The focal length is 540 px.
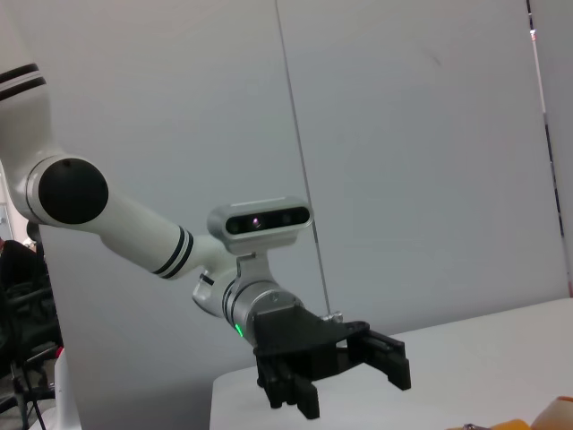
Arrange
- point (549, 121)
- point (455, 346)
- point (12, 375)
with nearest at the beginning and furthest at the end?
point (455, 346), point (549, 121), point (12, 375)

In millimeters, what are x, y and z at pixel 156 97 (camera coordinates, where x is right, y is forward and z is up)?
(-217, 867, 190)

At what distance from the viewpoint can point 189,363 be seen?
89.1 centimetres

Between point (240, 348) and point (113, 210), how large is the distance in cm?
45.9

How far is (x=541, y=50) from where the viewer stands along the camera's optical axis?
0.925 meters

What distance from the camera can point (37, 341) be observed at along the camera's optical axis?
2.880 metres

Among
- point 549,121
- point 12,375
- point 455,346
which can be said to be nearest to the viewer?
point 455,346

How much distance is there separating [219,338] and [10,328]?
2418mm

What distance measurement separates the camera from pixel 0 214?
3.422 meters

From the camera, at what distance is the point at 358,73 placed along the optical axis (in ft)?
2.968

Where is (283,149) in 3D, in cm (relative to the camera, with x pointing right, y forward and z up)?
(-1.5, 89.7, 11.1)

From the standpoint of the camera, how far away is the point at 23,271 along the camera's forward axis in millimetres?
3110

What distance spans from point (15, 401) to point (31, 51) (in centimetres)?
255.8

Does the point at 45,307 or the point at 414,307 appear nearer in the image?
the point at 414,307

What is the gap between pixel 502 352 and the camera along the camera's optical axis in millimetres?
774

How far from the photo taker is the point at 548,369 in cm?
69.6

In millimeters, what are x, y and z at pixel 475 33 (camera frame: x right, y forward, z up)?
(309, 921, 308)

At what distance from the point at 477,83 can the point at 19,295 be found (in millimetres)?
2929

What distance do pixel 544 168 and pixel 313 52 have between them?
0.446 metres

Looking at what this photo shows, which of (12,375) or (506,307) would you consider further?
(12,375)

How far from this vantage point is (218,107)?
0.879 metres

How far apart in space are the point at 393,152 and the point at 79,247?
1.756ft

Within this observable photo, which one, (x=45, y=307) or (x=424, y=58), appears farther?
(x=45, y=307)
